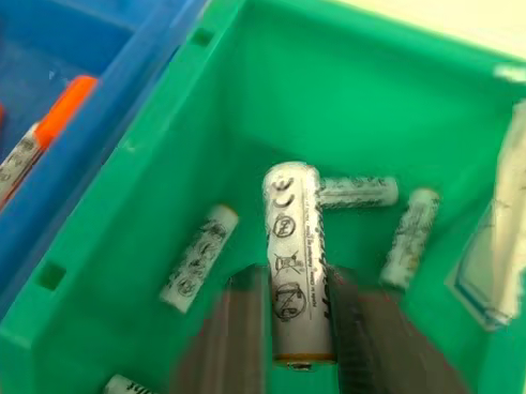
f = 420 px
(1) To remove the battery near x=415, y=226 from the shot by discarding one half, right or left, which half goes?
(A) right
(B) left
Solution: (A)
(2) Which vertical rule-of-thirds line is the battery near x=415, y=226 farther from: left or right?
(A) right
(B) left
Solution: (B)
